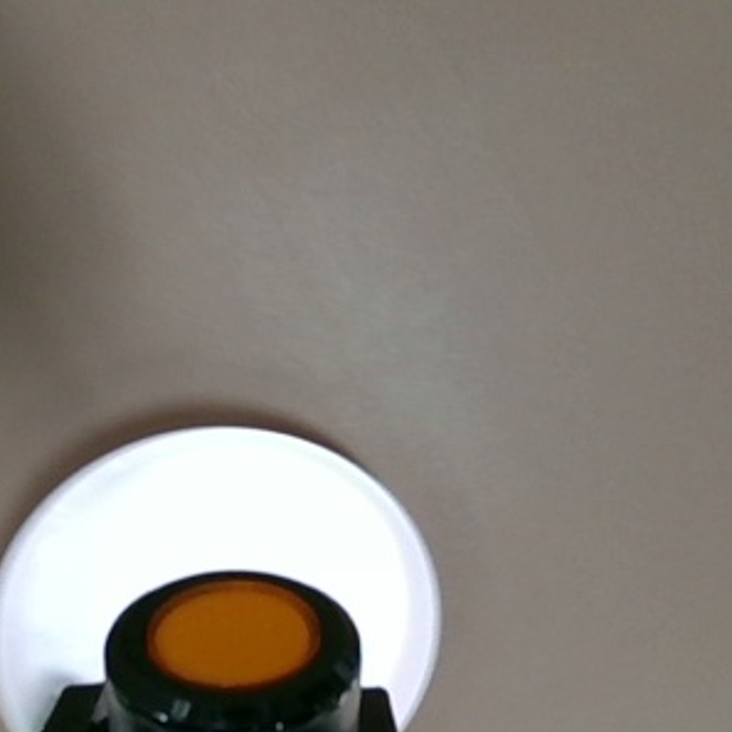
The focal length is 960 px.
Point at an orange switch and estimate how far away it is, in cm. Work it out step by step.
Pixel: (232, 644)
Edges: (149, 633), (319, 633)
Span in the image = 319 - 149 = 170 px
Actual span: about 2.4 cm
Depth = focal length * actual span / span in the image = 960 * 2.4 / 170 = 13.6 cm
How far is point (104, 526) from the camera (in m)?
0.387
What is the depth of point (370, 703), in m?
0.149
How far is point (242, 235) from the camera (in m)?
0.371
